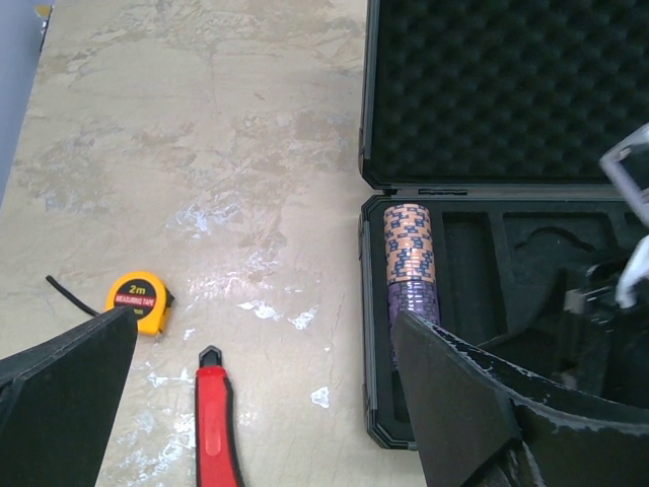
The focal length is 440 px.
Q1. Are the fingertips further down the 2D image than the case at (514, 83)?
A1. Yes.

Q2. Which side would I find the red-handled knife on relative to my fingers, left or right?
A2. Left.

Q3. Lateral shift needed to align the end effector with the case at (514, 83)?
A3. 0.204 m right.

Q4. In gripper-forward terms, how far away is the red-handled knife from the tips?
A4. 0.043 m.

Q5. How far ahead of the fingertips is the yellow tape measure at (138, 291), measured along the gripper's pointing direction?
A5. 0.159 m.

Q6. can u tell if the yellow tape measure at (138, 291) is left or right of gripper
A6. Left.

